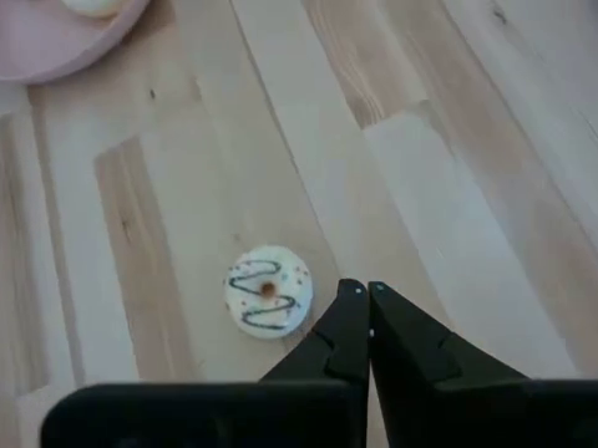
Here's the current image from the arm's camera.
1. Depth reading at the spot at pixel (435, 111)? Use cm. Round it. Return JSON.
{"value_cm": 23}
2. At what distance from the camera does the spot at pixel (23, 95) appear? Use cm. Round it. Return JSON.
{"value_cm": 33}
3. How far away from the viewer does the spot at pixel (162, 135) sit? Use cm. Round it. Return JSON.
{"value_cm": 28}
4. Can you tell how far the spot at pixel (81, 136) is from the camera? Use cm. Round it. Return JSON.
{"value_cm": 30}
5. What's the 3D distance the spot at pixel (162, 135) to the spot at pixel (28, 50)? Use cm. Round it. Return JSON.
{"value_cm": 15}
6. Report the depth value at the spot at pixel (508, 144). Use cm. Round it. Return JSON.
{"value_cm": 21}
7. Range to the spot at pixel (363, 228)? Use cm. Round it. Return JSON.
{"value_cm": 22}
